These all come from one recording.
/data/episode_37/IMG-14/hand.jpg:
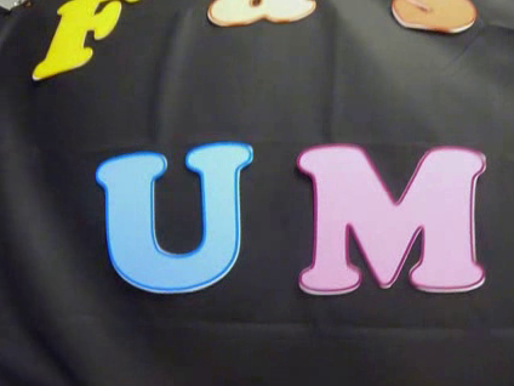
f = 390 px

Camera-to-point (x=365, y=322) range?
64.6 cm
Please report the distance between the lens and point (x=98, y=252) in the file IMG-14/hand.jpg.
78.3 cm
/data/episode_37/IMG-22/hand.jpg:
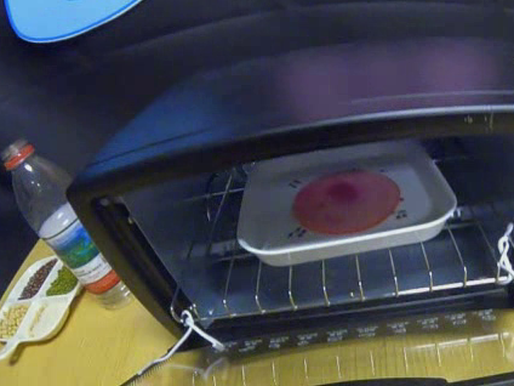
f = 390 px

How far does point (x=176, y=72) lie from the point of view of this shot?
60.2 cm
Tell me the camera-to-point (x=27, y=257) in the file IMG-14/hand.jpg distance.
76.8 cm
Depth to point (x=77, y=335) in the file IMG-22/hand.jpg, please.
37.5 cm
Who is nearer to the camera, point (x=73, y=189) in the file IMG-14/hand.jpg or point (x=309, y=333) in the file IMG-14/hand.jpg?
Point (x=309, y=333) in the file IMG-14/hand.jpg
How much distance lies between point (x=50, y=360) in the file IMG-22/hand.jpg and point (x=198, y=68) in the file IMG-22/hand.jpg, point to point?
50.7 cm
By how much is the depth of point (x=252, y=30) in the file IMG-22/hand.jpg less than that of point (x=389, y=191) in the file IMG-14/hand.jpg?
10.1 cm
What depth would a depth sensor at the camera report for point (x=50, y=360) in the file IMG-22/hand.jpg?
35.4 cm
